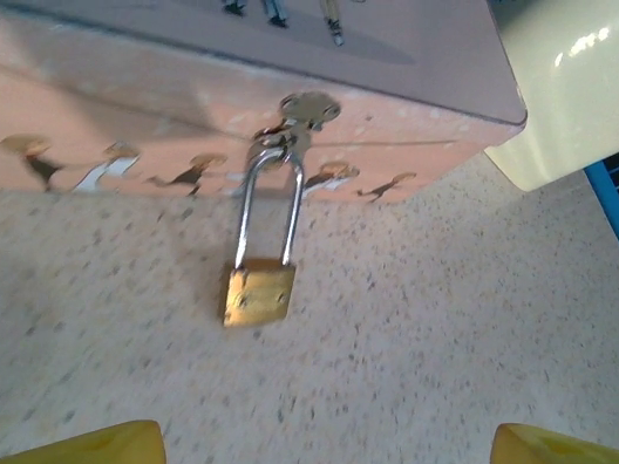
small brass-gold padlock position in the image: [258, 293]
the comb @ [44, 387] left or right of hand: Not in frame
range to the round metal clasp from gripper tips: 0.107 meters
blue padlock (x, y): Not in the image
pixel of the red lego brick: Not in frame
